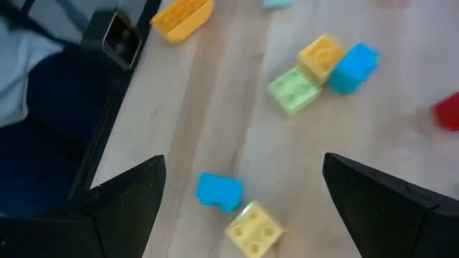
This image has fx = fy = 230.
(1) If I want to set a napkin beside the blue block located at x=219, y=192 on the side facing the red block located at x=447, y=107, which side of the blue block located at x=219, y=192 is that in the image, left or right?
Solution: Right.
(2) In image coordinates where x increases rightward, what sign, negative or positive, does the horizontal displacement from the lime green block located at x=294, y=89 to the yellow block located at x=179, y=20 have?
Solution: Negative.
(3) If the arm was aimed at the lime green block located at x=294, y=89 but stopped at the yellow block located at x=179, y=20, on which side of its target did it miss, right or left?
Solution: Left.
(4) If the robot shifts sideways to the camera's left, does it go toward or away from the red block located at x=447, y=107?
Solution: Away from.
